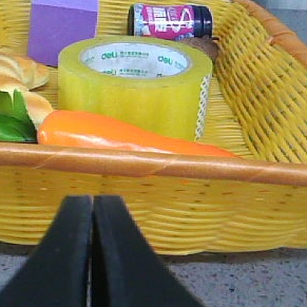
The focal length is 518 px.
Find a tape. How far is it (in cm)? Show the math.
Position in the image: (136, 87)
Endpoints: (57, 74), (208, 94)
Size in pixels = √((208 − 57)² + (94 − 74)²) = 152 px
Actual size ≈ 10.2 cm
Distance from the camera = focal length × actual size / size in pixels = 518 × 10.2 / 152 = 34.8 cm
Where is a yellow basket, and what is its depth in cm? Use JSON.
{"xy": [13, 201], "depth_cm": 23.5}
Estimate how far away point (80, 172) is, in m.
0.211
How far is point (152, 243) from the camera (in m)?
0.256
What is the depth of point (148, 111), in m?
0.322
